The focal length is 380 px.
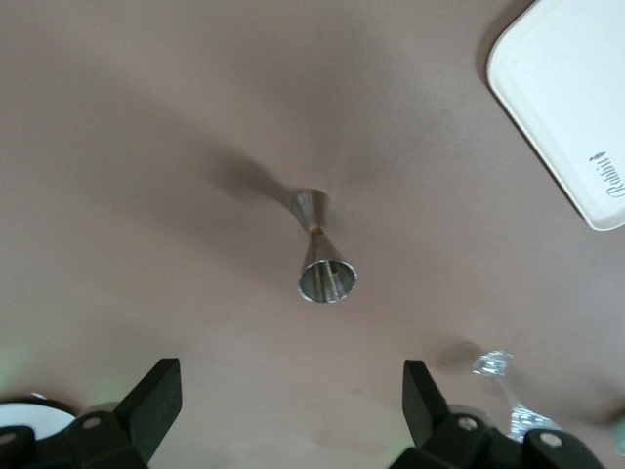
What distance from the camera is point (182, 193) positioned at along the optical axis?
363mm

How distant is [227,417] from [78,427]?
1.936ft

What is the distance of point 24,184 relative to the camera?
33.4cm

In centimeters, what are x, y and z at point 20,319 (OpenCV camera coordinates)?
(-34.0, 9.3, 43.3)

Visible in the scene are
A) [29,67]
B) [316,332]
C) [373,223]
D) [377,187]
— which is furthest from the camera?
[316,332]

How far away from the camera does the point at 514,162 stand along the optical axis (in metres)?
0.395

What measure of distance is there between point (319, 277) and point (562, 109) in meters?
0.286

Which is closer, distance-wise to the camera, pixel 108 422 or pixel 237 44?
pixel 108 422

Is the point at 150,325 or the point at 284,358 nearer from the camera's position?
the point at 150,325

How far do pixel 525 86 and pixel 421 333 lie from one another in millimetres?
357

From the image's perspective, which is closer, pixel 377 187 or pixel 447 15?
pixel 447 15

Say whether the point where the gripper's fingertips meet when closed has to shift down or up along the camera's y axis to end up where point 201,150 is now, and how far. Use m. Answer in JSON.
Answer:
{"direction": "up", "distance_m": 0.141}

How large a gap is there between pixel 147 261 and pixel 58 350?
0.646 ft

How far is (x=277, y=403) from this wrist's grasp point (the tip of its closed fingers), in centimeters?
51.0

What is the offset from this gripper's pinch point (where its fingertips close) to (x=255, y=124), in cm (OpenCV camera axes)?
(-4.2, -16.2, 16.7)

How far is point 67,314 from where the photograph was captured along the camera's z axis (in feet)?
1.439

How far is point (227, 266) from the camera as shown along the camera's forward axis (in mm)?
428

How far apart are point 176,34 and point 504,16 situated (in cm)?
26.0

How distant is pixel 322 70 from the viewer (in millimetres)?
311

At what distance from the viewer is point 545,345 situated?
63.4cm

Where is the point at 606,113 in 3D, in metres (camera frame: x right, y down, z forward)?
(0.288, -0.124, 0.372)

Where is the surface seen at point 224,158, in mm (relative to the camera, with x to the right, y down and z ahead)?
(-84, -73, 347)

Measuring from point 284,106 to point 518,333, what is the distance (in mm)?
518

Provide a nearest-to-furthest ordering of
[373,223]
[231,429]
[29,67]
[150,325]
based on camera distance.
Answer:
[29,67] → [373,223] → [150,325] → [231,429]

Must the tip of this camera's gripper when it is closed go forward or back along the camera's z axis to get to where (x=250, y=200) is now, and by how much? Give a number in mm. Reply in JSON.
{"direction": "forward", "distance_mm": 214}

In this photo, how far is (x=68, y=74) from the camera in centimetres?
28.7

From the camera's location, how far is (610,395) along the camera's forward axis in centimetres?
79.6
